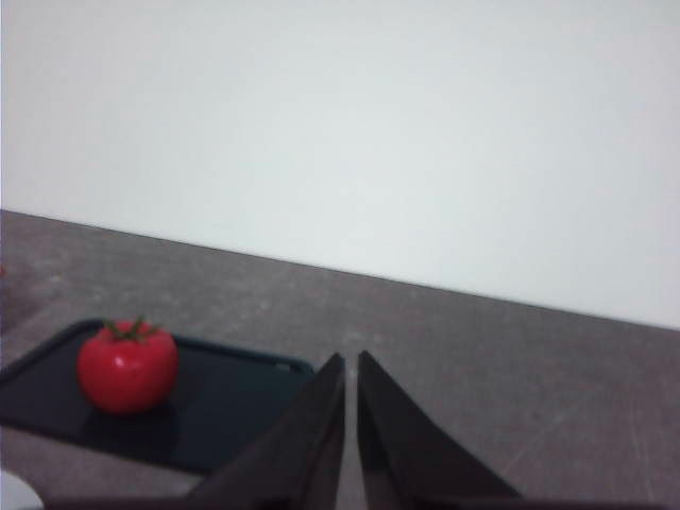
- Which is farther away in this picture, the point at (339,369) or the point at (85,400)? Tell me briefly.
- It would be the point at (85,400).
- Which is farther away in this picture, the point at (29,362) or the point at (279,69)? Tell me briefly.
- It would be the point at (279,69).
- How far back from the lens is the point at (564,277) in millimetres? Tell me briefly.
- About 713mm from the camera.
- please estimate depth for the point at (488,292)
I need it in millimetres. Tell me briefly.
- 742mm or so.
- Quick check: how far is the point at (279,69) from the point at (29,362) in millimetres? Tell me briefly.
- About 477mm.
